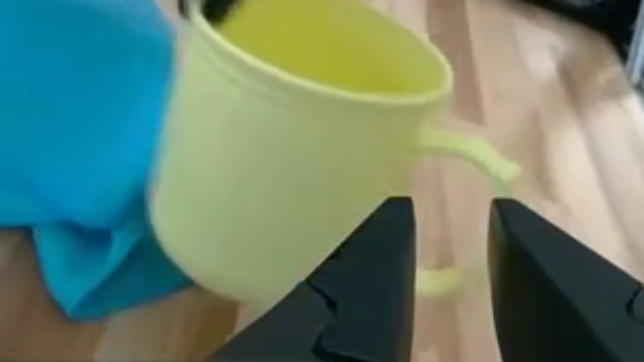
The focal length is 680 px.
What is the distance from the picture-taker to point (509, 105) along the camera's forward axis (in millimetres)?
511

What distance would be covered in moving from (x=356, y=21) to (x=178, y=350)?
0.446 ft

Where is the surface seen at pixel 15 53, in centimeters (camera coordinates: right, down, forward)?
(-12.6, -5.3, 29.1)

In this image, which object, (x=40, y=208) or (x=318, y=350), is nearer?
(x=318, y=350)

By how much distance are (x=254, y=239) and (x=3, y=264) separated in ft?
0.384

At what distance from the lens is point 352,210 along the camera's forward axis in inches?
7.70

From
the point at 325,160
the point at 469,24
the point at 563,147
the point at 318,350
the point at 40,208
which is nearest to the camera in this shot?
the point at 318,350

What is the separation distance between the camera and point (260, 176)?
0.188 metres

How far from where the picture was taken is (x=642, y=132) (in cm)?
56.6

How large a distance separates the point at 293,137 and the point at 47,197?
0.134 m

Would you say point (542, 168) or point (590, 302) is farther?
point (542, 168)

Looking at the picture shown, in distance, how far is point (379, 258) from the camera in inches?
3.22

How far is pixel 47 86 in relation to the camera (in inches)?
11.33

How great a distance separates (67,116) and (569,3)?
0.603 metres

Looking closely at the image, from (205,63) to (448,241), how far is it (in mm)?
215

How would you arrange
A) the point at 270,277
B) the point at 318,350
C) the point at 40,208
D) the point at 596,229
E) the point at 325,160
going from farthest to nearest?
the point at 596,229 > the point at 40,208 > the point at 270,277 > the point at 325,160 > the point at 318,350

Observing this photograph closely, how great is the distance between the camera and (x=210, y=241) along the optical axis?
205 millimetres

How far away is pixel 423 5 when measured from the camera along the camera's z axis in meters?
0.604

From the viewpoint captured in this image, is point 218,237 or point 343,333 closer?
point 343,333

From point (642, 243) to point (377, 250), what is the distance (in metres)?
0.400

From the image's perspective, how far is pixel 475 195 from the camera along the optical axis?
1.324 feet

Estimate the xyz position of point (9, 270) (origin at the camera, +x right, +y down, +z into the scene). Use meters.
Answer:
(-0.112, 0.032, 0.264)

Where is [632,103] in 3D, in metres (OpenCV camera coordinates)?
(0.294, -0.072, 0.608)
